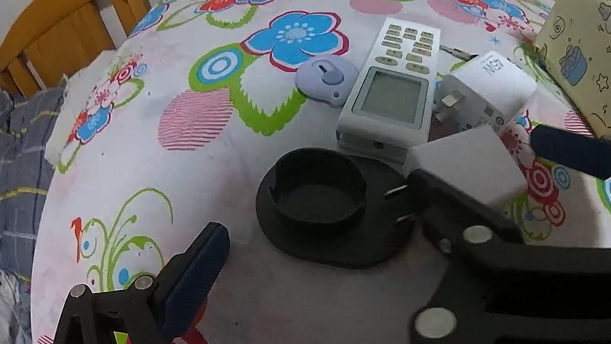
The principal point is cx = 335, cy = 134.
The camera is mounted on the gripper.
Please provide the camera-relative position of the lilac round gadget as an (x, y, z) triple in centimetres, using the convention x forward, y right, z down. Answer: 15.9, -0.8, -4.1
